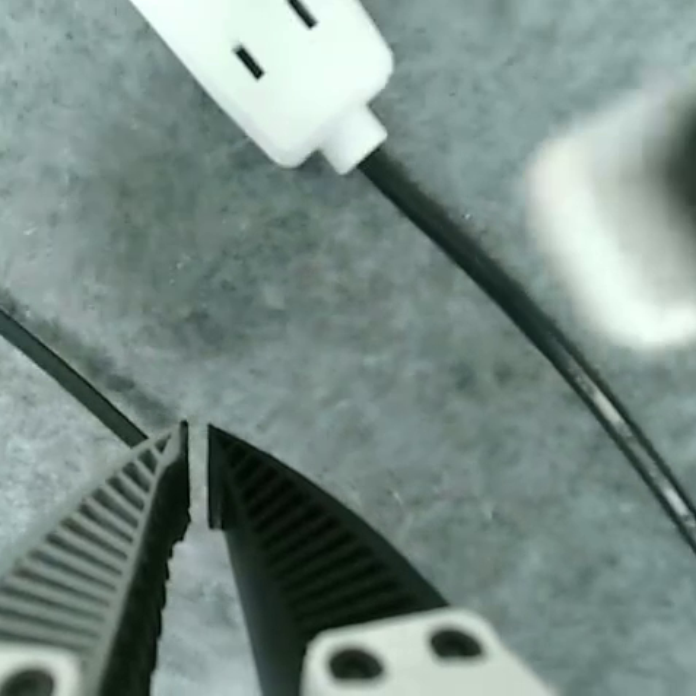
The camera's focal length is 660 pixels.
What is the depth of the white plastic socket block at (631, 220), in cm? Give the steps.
True size ≈ 4.5 cm
Opposite edges: (631, 95), (631, 346)
Apparent size = 346 - 95 = 251 px
Distance = focal length * true size / apparent size = 660 * 4.5 / 251 = 11.8 cm
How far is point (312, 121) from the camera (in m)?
0.107
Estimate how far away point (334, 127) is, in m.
0.108
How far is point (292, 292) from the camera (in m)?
0.128
